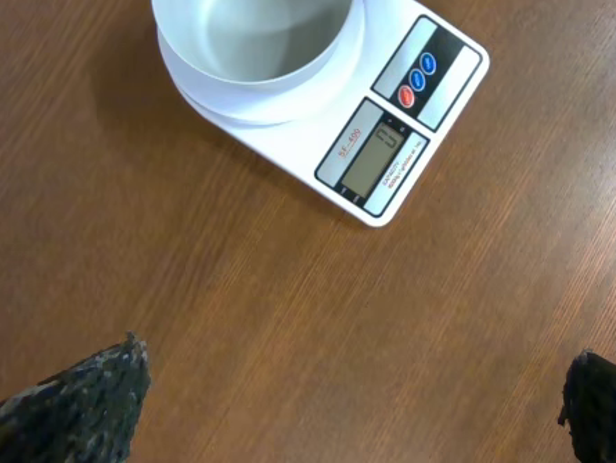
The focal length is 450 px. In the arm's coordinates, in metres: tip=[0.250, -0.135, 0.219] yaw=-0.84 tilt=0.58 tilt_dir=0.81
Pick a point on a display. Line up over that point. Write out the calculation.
Display: at (373, 158)
Spot straight below the gripper: (377, 300)
Error right in the picture ~ -0.003 m
Error up in the picture ~ 0.099 m
Picture right, in the arm's axes = (cos(yaw), sin(yaw)) = (cos(-0.84), sin(-0.84)) = (0.667, -0.745)
Picture up, in the arm's axes = (-sin(yaw), cos(yaw)) = (0.745, 0.667)
Move = error right * picture right + error up * picture up = -0.003 * (0.667, -0.745) + 0.099 * (0.745, 0.667) = (0.072, 0.068) m
Goal = tip + move = (0.250, -0.135) + (0.072, 0.068) = (0.322, -0.067) m
Distance to move = sqrt(0.072**2 + 0.068**2) = 0.099 m
Already lined up (within 0.02 m)? 0.099 >= 0.02, so no
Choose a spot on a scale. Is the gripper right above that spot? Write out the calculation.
Scale: at (373, 111)
Spot straight below the gripper: (377, 300)
Error right in the picture ~ -0.003 m
Error up in the picture ~ 0.132 m
Picture right, in the arm's axes = (cos(yaw), sin(yaw)) = (cos(-0.84), sin(-0.84)) = (0.667, -0.745)
Picture up, in the arm's axes = (-sin(yaw), cos(yaw)) = (0.745, 0.667)
Move = error right * picture right + error up * picture up = -0.003 * (0.667, -0.745) + 0.132 * (0.745, 0.667) = (0.096, 0.090) m
Goal = tip + move = (0.250, -0.135) + (0.096, 0.090) = (0.346, -0.045) m
Distance to move = sqrt(0.096**2 + 0.090**2) = 0.132 m
Lined up (within 0.02 m)? 0.132 >= 0.02, so no
